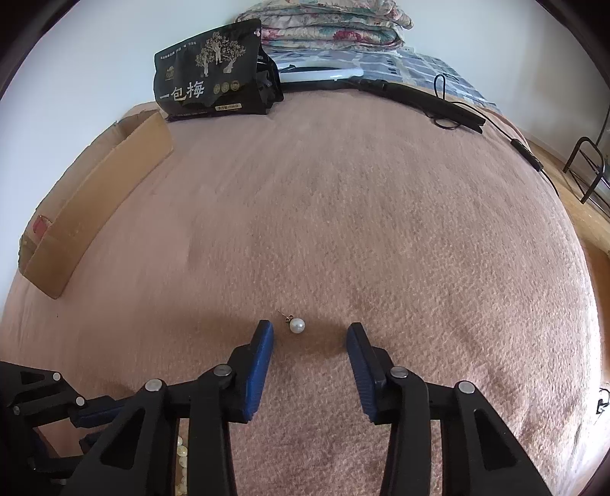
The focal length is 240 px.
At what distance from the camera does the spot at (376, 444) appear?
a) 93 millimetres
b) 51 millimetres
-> a) 93 millimetres
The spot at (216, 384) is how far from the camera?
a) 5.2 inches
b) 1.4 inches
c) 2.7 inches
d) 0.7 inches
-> c) 2.7 inches
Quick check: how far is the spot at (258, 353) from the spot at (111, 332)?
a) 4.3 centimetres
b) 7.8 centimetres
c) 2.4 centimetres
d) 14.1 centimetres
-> d) 14.1 centimetres
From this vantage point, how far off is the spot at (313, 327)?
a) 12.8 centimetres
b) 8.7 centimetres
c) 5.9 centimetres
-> a) 12.8 centimetres
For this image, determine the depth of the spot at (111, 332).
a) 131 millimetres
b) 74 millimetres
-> a) 131 millimetres
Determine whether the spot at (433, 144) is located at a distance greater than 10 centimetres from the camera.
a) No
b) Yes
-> b) Yes
